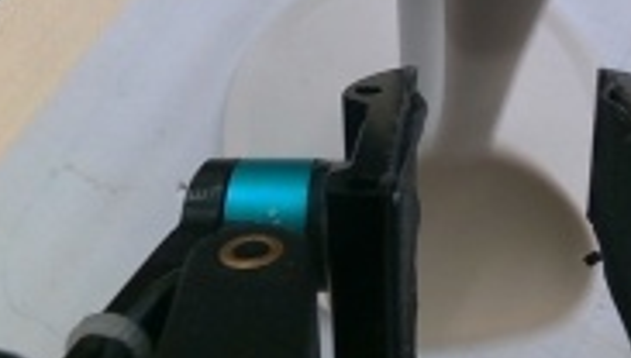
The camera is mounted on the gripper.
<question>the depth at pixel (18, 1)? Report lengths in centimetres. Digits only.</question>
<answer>46.7</answer>
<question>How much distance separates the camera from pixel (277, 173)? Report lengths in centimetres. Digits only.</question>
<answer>8.8</answer>
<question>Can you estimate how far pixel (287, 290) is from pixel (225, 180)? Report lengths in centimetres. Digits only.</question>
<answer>2.6</answer>
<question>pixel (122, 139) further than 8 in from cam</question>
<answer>yes</answer>
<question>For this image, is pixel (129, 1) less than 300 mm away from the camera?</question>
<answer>no</answer>
